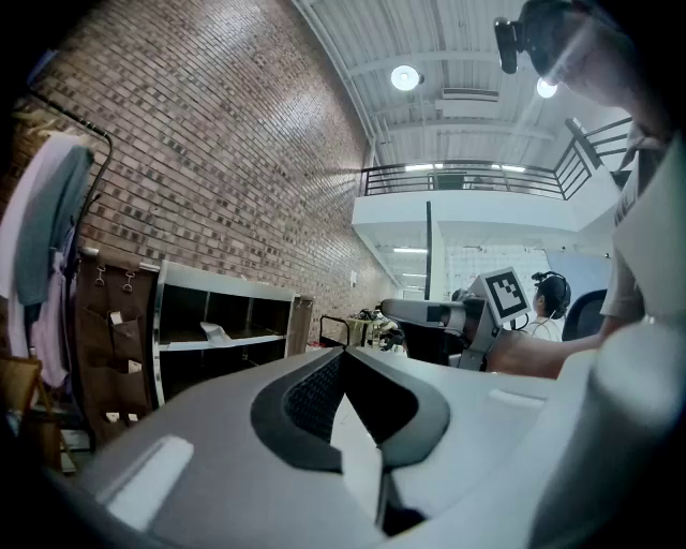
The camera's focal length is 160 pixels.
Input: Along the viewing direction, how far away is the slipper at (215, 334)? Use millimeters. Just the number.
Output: 611
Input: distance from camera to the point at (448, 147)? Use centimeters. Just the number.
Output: 345.4
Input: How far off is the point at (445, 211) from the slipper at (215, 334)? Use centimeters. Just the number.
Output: 307.7
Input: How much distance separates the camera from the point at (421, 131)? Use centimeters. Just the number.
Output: 321.4
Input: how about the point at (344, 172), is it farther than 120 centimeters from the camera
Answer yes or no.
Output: yes
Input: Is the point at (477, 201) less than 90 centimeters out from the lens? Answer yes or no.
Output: no
